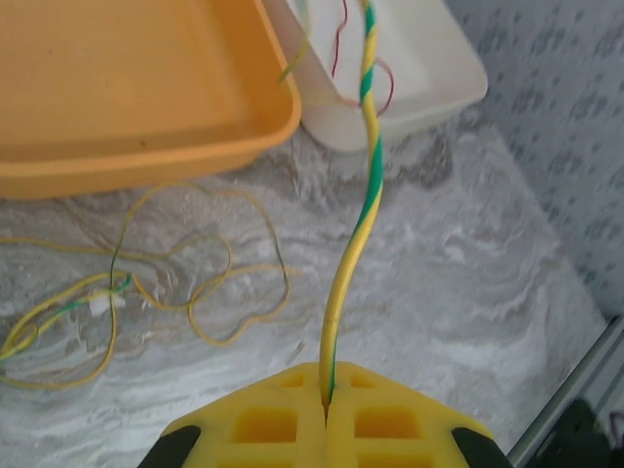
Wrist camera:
Identify the one closer to the camera: the orange tray located at (142,94) or the table located at (468,287).
Answer:
The orange tray
Say which is nearer to the lens: pixel (314,400) or pixel (396,230).
Answer:
Pixel (314,400)
distance camera pixel (119,390)
Roughly is fine.
Answer:
Approximately 26 cm
Camera distance of pixel (176,168)? Roughly is fine.
Answer:
Approximately 28 cm
distance from camera to pixel (36,416)? Roughly is fine.
Answer:
Approximately 24 cm
From the camera's point of view, is pixel (132,329) more than 59 cm away? True or false?
Answer:
False
How far from the orange tray located at (142,94) is the table located at (468,287)? Roughly is fine.
Answer:
Approximately 39 cm
Pixel (90,40) — depth? Roughly is fine.
Answer:
Approximately 33 cm
